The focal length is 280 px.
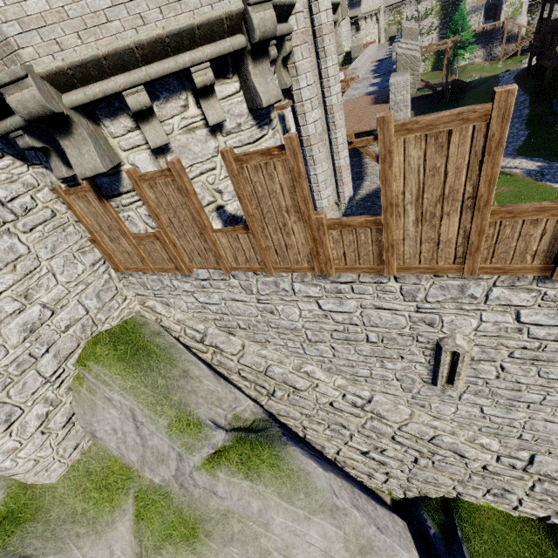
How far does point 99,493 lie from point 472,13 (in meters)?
84.0

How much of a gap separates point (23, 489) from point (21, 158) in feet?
21.9

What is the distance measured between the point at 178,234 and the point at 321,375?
4724 mm

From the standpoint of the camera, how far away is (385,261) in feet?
13.5

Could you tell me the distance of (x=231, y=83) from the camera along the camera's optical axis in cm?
484

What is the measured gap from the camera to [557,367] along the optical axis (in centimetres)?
448

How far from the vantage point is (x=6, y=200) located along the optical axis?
503 centimetres

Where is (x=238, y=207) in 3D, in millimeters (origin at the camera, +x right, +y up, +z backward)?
(-871, 1527, -5996)

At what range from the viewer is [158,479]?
618 cm

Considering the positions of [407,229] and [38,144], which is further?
[38,144]

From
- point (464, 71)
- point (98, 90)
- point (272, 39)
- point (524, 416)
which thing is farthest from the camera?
point (464, 71)

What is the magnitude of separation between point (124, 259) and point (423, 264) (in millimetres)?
6138

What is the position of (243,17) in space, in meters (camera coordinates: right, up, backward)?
(-0.52, 3.87, -4.13)

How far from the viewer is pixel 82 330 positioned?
6242mm

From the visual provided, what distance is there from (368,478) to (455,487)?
2.56 metres

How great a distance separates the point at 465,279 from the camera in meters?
3.95

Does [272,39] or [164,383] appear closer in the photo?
[272,39]

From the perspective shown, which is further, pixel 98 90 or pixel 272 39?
pixel 272 39

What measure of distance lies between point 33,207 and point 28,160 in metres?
0.86

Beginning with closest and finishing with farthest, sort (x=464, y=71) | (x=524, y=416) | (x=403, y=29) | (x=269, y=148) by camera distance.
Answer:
(x=269, y=148) < (x=524, y=416) < (x=403, y=29) < (x=464, y=71)

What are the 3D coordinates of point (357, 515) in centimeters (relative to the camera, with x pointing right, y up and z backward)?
(194, -583, -687)

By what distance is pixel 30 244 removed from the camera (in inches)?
211

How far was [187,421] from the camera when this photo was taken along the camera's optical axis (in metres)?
6.12
